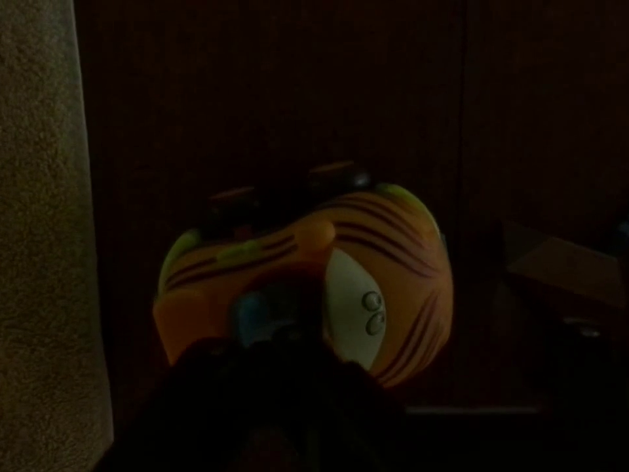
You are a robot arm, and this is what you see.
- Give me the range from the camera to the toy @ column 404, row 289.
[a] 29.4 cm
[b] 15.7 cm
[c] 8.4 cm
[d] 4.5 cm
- [b] 15.7 cm
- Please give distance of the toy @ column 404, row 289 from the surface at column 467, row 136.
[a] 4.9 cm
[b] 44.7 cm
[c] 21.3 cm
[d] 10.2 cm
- [d] 10.2 cm
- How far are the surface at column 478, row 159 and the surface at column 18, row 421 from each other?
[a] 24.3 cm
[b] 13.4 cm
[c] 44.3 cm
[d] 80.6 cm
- [a] 24.3 cm
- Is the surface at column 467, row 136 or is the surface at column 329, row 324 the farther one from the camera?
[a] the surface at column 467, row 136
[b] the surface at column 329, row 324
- [a] the surface at column 467, row 136
